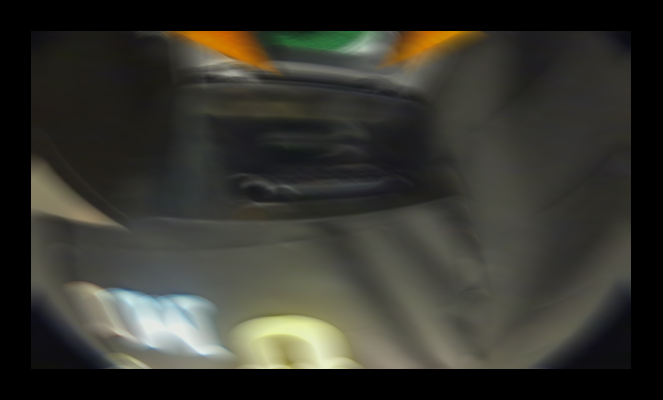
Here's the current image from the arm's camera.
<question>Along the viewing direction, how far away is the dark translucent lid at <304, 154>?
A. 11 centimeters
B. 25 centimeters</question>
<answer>B</answer>
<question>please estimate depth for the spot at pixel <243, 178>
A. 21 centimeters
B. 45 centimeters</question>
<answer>A</answer>
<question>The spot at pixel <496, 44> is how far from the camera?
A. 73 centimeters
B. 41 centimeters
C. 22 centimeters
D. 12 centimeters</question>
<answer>B</answer>
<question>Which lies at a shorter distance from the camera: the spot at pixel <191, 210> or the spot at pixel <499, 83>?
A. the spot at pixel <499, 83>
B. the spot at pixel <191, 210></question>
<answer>B</answer>
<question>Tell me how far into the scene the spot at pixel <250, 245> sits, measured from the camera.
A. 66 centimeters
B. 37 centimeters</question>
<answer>A</answer>
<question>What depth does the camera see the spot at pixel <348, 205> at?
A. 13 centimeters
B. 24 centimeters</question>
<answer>B</answer>
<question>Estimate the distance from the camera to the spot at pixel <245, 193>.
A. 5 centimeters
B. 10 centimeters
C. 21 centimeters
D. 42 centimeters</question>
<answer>C</answer>
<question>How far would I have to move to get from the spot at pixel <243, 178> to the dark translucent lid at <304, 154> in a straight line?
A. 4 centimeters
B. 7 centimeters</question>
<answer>B</answer>
